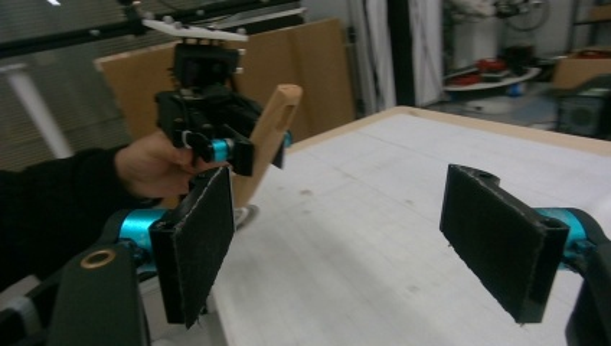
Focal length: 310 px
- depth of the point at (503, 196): 7.6 centimetres.
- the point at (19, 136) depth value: 201.3 centimetres.
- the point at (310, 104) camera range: 205.7 centimetres.
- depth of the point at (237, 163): 21.2 centimetres.
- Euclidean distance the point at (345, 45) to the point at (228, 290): 217.2 centimetres.
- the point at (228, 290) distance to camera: 33.1 centimetres.
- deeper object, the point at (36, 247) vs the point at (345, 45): The point at (345, 45).
